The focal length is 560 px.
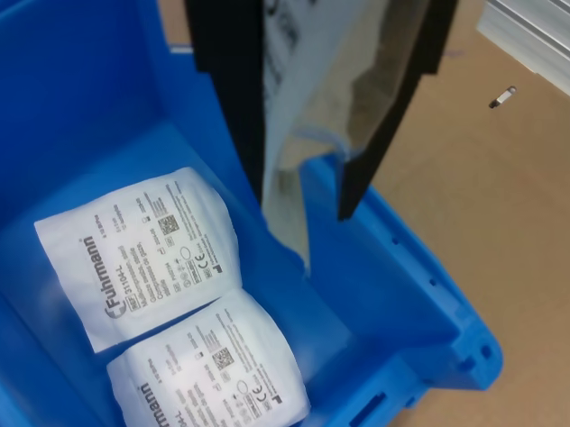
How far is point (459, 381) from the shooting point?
21.8 centimetres

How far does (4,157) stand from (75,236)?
5.6 cm

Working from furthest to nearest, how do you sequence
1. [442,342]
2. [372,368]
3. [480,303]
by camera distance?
[480,303]
[372,368]
[442,342]

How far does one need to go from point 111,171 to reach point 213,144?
67 mm

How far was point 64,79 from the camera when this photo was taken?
0.27m

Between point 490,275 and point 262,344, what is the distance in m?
0.15

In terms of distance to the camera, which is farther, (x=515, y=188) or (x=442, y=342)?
(x=515, y=188)

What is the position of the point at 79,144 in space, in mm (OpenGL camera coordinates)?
(-114, 38, -313)

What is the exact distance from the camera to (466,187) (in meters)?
0.36

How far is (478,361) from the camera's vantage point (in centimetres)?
20.4

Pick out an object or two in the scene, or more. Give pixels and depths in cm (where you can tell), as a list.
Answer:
- white packet (300,106)
- blue bin (422,304): 21.2 cm

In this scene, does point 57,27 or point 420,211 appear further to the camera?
point 420,211

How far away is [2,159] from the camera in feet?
0.91

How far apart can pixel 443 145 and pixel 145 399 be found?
24.6 centimetres

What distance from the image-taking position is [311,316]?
0.31 meters

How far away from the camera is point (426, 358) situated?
0.23 meters

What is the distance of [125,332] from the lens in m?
0.26

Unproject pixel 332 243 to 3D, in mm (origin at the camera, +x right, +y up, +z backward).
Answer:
(21, -13, -245)
